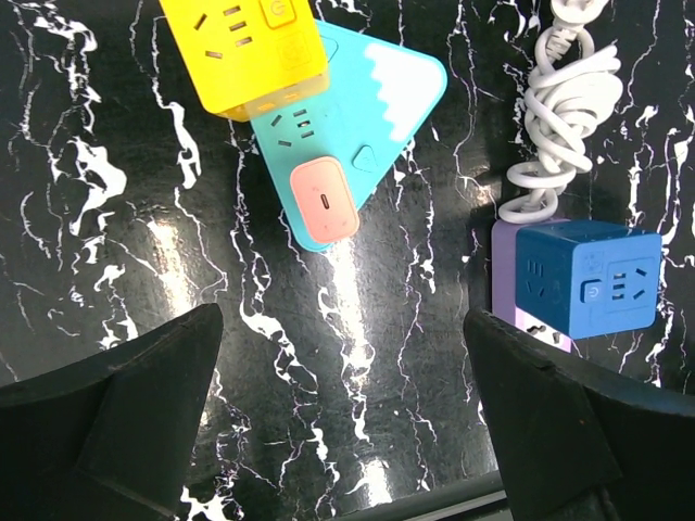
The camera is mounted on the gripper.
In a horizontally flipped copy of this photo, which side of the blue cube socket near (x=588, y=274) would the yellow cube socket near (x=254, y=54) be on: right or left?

Right.

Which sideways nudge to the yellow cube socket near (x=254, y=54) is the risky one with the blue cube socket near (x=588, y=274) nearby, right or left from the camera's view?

Right.

